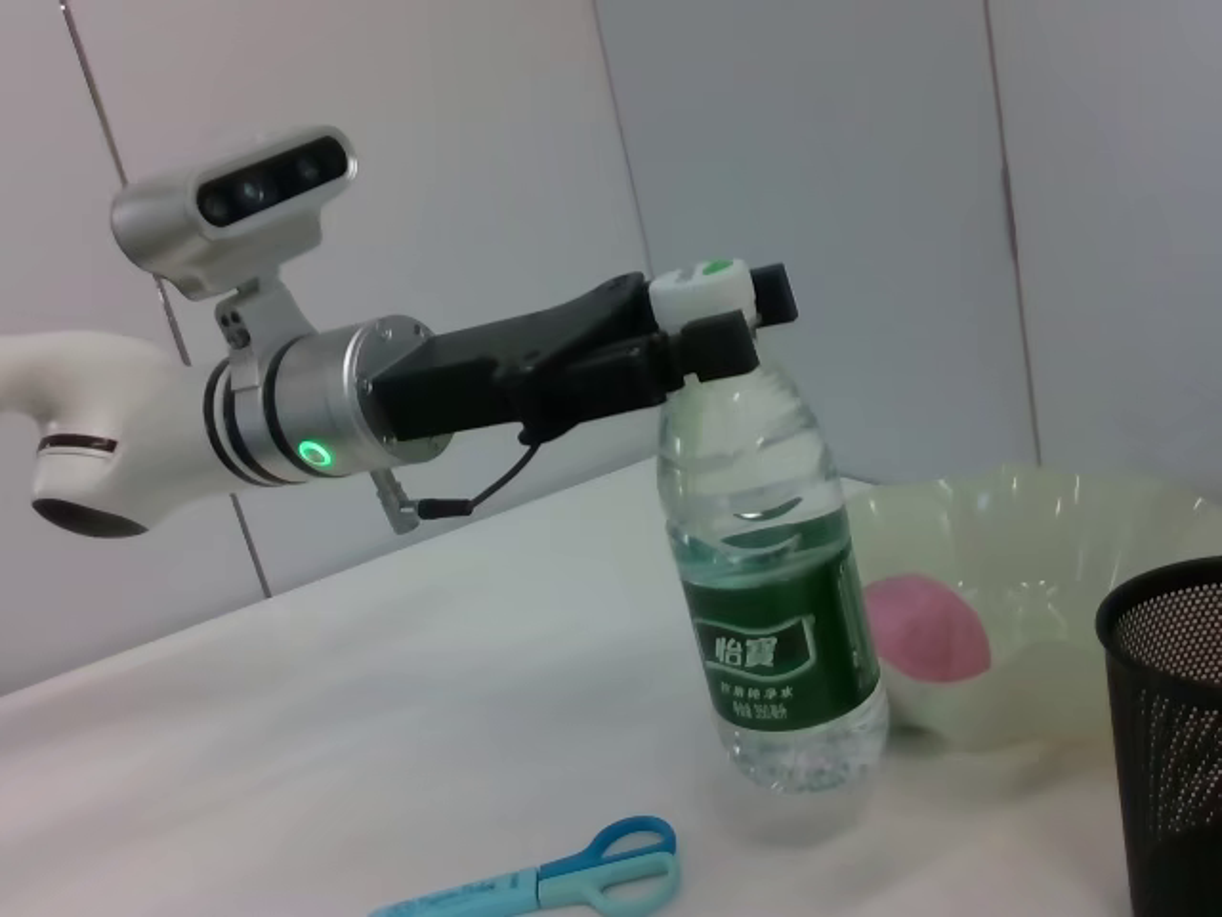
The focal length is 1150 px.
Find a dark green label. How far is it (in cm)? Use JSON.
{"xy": [783, 639], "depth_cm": 38.2}
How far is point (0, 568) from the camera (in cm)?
77.4
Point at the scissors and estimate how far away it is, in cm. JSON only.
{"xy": [575, 879], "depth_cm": 43.2}
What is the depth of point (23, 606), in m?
0.78
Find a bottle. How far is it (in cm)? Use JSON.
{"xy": [749, 482], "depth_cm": 37.4}
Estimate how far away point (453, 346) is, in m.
0.43
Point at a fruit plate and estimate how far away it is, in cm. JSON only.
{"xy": [1033, 543], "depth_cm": 57.8}
